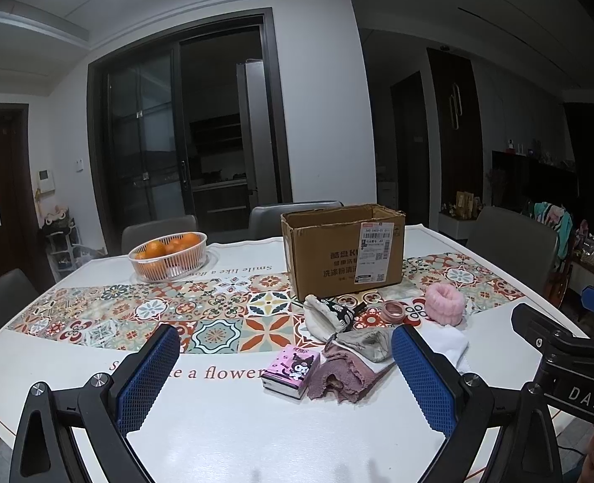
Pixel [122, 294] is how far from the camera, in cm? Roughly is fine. 57
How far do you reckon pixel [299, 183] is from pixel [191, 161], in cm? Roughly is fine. 265
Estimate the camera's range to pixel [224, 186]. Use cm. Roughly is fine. 347
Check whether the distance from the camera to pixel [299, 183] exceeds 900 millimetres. Yes.
